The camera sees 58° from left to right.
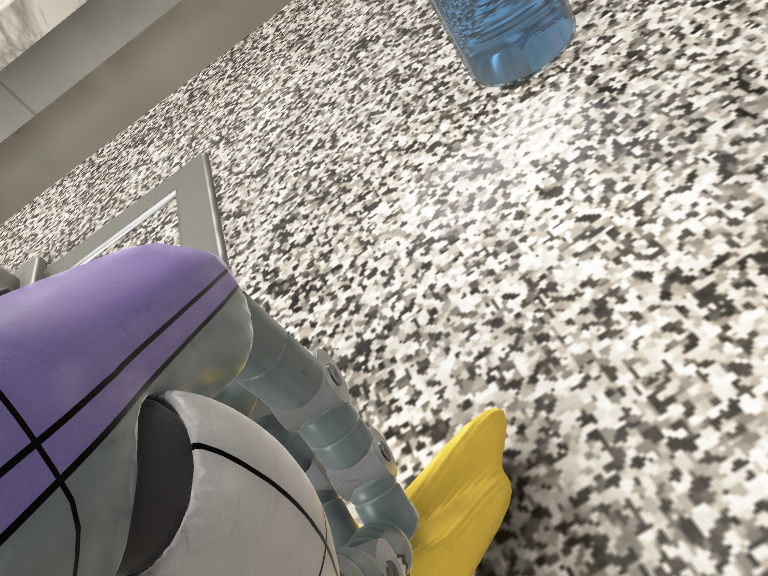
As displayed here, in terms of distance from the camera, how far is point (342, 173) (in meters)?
0.49

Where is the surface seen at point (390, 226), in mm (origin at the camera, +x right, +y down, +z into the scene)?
(4, -38, 425)

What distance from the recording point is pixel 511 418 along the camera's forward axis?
0.29 metres

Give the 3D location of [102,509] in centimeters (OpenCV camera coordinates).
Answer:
(-2.8, 2.2, 7.0)

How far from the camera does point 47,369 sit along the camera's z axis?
0.07 metres

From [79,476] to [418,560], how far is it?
0.425 ft

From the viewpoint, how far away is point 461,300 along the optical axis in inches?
13.95

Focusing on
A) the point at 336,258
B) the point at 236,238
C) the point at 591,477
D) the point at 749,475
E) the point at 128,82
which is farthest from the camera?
the point at 128,82

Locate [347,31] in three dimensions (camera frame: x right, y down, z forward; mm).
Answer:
(-34, -239, 649)

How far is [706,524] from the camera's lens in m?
0.23

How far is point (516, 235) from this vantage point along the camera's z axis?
1.189ft

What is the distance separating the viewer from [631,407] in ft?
0.89

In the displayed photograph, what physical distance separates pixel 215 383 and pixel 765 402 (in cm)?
20.8

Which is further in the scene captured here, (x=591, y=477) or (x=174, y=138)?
(x=174, y=138)

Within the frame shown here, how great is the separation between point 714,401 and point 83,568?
240mm

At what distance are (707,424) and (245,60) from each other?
63.3 centimetres

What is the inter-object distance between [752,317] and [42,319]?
10.21 inches

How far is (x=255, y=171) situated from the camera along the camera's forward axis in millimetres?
569

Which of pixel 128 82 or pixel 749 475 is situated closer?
pixel 749 475

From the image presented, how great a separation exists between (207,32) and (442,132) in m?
0.99

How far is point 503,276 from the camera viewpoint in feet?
1.15

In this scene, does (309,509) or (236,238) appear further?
(236,238)

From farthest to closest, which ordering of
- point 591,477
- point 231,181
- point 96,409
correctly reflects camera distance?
1. point 231,181
2. point 591,477
3. point 96,409
